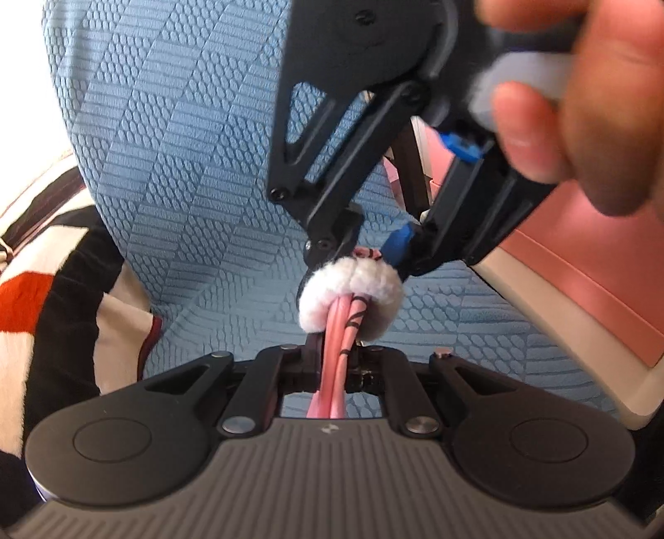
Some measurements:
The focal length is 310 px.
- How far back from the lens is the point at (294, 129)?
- It's about 32.4 centimeters away.
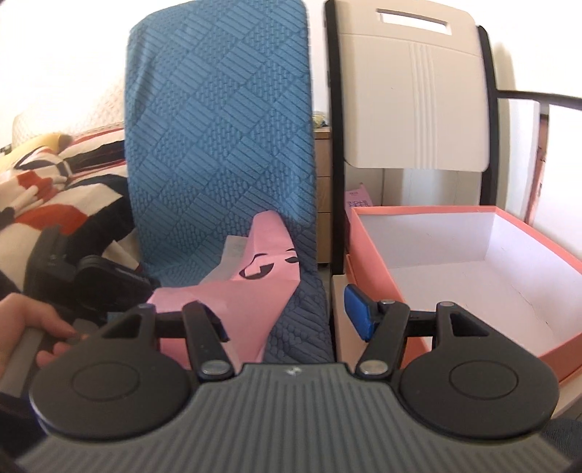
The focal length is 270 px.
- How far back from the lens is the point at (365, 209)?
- It's about 43.3 centimeters away.
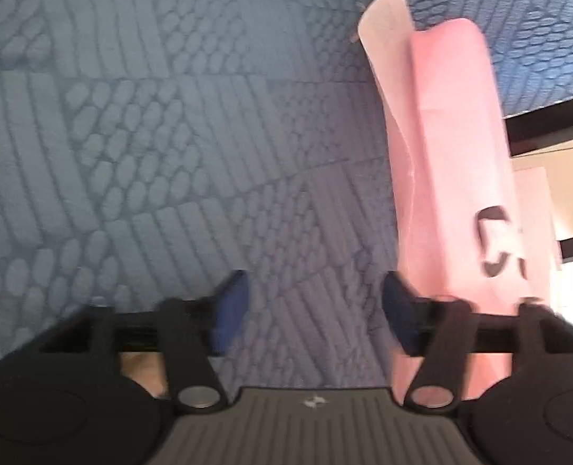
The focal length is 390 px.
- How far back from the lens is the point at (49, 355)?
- It's about 6.8 centimeters away.
